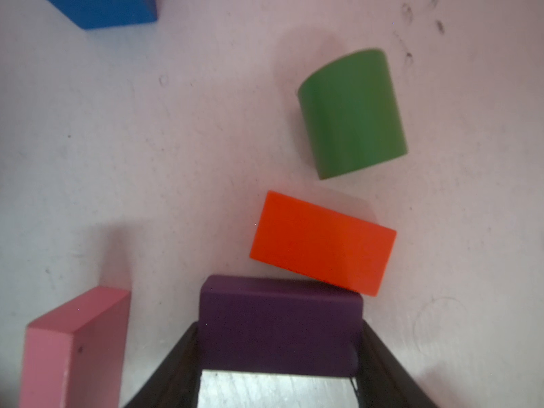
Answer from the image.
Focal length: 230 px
From the camera's view, which way should the pink bar at pixel 75,340 be slid if it is meant to get closer to the orange block at pixel 313,241 sideways: left or right?
=> right
In a horizontally flipped copy of this photo, which side would the purple bar at pixel 277,326 be on compared with the pink bar at pixel 75,340, left or right?
=> left
A curtain is lowered over the photo from its top edge. Which of the orange block at pixel 313,241 or the purple bar at pixel 277,326 gets covered first?
=> the orange block
